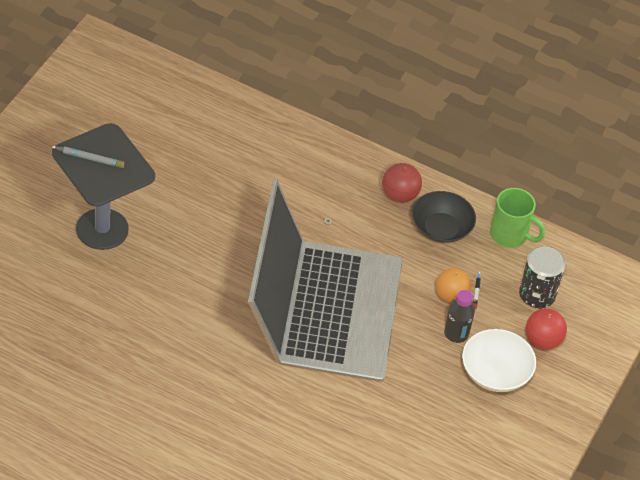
Prompt: Distance of point (446, 278) from the lens? I need it in meters. A rough figure will do. Tell me briefly.
Response: I'd estimate 4.2m.

Prompt: Please report the distance between the lens and the marker at (91, 156). I need it in meters. A rough figure will do. Tell me briefly.
Response: That's 4.2m.

Prompt: Compute the depth of the bowl at (499, 360) in camera coordinates. I need it in meters. A rough figure will do. Tell me briefly.
Response: Close to 4.2m.

Prompt: Is the camera more than 2m away from the mug at (514, 218)?
Response: Yes.

Prompt: How far is point (553, 273) from where the picture was taken? I need it in meters. A rough figure will do. Tell me briefly.
Response: Its depth is about 4.2m.

